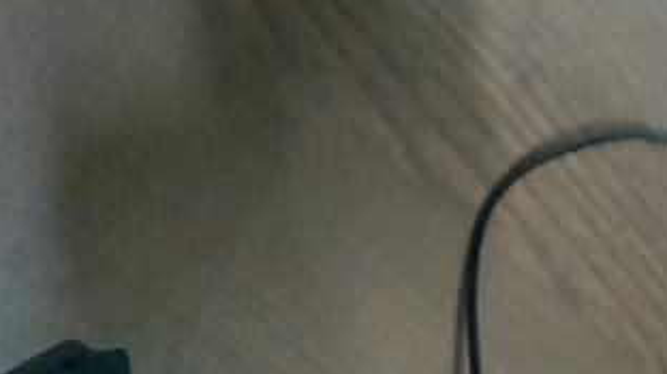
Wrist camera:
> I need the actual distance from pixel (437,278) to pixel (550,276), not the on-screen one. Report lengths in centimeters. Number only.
6.1
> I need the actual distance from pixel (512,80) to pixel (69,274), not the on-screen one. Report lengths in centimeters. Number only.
19.3
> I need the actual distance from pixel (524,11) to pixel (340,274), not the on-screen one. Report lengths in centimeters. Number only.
15.0
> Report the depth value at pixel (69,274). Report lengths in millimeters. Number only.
228
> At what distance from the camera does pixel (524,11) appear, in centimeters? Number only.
31.2
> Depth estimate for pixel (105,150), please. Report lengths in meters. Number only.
0.234
